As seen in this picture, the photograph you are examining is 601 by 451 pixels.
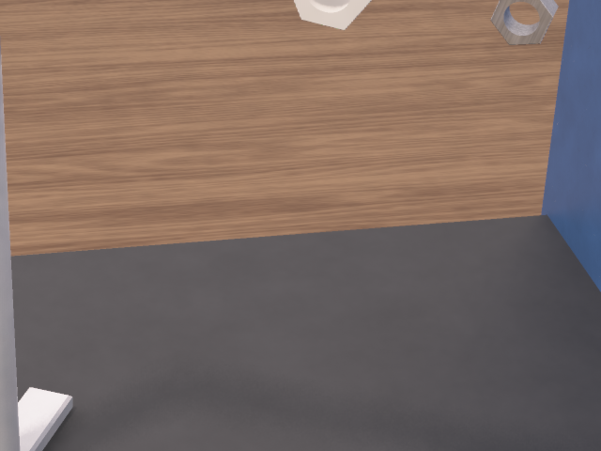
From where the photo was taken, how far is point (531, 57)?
3.724m

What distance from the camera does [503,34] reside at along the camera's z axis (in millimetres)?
795

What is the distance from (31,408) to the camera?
1.083 metres

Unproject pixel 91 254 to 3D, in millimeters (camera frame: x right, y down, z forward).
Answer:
(-155, 21, 1271)

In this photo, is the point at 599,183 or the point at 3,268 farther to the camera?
the point at 599,183

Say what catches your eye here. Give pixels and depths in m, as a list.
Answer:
- nut (520,31): 0.797 m

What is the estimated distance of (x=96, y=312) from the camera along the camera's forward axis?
1203mm

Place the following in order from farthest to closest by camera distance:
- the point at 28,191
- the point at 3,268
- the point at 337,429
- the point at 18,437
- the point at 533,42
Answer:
the point at 28,191
the point at 337,429
the point at 18,437
the point at 3,268
the point at 533,42

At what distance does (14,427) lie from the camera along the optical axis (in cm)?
101.3

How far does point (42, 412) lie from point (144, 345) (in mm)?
113

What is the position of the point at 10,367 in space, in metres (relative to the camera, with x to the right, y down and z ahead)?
(-0.168, 0.082, 0.991)

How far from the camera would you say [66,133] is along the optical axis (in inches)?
130.60

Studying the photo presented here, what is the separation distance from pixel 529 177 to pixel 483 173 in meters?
0.087

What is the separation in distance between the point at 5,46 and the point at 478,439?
271.6 centimetres

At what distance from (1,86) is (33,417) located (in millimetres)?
257

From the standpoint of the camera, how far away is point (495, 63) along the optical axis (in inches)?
145.27

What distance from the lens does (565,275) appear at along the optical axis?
1.274 metres

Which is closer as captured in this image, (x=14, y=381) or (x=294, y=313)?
(x=14, y=381)
